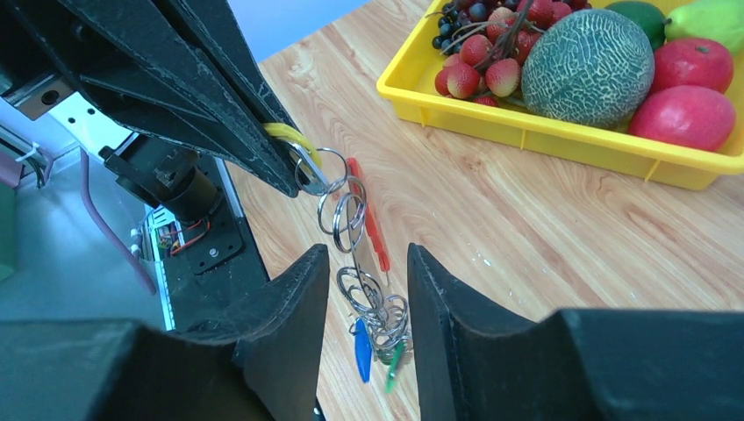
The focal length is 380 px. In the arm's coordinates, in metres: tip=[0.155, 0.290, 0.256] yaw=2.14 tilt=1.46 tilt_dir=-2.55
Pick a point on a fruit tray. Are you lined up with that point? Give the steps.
Fruit tray: pixel (670, 164)
Where the gripper would land if it went straight down: (423, 368)
Gap right in the image ≈ 0.249 m
Gap up in the image ≈ 0.159 m
Image right, in the arm's axes = (cos(yaw), sin(yaw)) = (cos(2.14), sin(2.14)) = (-0.539, 0.842)
Image up, in the arm's axes = (-sin(yaw), cos(yaw)) = (-0.842, -0.539)
Move = gap right × image right + gap up × image up = 0.249 × (-0.539, 0.842) + 0.159 × (-0.842, -0.539) = (-0.268, 0.124) m
New position = tip + move = (0.155, 0.290) + (-0.268, 0.124) = (-0.113, 0.414) m
Length of the move = √((-0.268)² + 0.124²) = 0.295 m
Lined up (within 0.02 m)? 0.295 ≥ 0.02, so no
